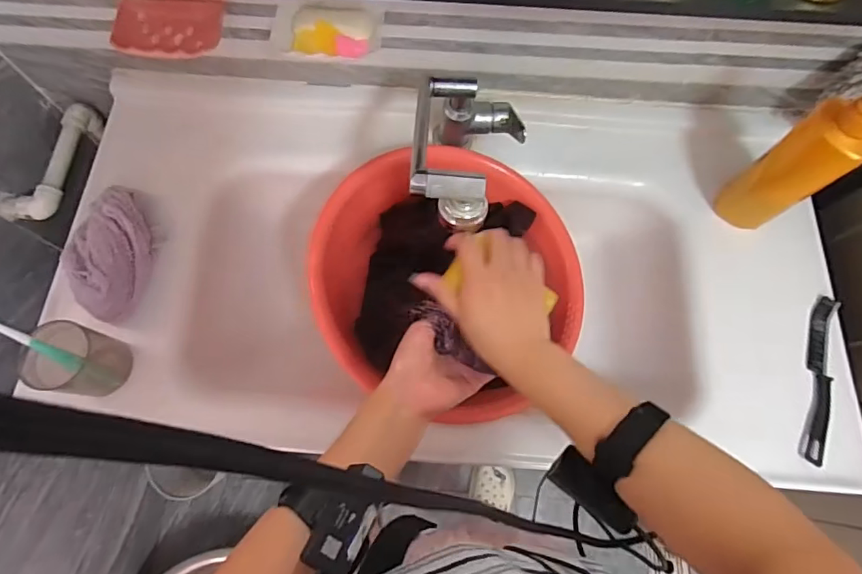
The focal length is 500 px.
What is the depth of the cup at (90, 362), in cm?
59.4
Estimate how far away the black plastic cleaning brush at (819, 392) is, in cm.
62.7
